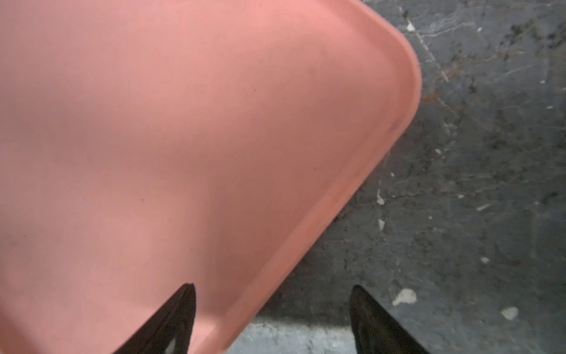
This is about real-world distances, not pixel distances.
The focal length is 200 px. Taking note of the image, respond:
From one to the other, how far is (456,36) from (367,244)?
12.0cm

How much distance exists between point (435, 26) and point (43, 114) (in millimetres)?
247

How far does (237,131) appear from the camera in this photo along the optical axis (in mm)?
117

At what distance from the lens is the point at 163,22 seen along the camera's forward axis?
0.403ft

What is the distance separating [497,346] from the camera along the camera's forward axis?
0.364 ft

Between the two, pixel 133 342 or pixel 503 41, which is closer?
pixel 133 342

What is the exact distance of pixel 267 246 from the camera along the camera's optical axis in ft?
0.38

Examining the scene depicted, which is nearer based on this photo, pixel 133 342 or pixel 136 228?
pixel 133 342

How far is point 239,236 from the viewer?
0.12 metres

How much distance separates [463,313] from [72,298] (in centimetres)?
22.7

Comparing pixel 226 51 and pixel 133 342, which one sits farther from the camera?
pixel 226 51

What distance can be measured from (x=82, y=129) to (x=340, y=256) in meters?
0.18

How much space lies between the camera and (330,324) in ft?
0.37

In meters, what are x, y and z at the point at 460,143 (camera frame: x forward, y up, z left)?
(0.116, 0.017, -0.097)

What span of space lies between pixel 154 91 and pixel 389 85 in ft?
0.45

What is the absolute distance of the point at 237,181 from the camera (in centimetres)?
11.6

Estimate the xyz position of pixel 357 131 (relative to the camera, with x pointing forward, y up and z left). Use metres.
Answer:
(0.116, 0.024, -0.041)

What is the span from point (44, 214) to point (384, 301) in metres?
0.21

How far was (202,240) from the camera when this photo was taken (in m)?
0.12

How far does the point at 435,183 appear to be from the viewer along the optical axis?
0.12m

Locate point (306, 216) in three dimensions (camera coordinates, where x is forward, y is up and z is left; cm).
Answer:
(11.5, -2.1, -1.3)
